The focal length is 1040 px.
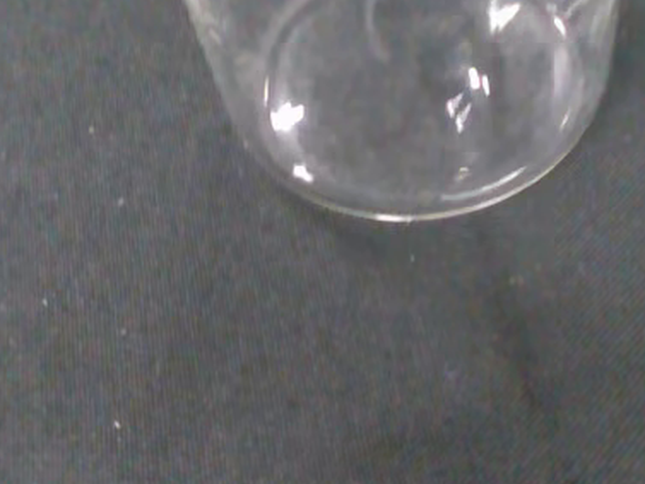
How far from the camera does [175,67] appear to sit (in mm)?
190

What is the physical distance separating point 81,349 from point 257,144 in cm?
4.2

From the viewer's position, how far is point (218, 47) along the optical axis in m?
0.15

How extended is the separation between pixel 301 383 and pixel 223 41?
2.02 inches

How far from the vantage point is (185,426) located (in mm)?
153

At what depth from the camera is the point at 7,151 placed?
0.18 m

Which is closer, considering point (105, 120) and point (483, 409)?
point (483, 409)

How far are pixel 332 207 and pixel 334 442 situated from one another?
0.126 ft

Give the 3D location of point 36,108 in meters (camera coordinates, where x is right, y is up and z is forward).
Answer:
(-0.051, 0.024, 0.189)

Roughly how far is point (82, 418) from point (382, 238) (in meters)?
0.05

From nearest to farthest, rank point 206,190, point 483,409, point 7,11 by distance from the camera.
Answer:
point 483,409
point 206,190
point 7,11

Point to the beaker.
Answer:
(423,81)

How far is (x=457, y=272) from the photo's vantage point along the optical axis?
16.1cm

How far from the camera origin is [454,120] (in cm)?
15.2

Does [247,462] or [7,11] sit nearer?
[247,462]

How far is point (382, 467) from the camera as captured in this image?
146 mm

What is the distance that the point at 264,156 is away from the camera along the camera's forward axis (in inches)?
6.62

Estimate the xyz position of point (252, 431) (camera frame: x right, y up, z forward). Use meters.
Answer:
(-0.010, -0.028, 0.152)
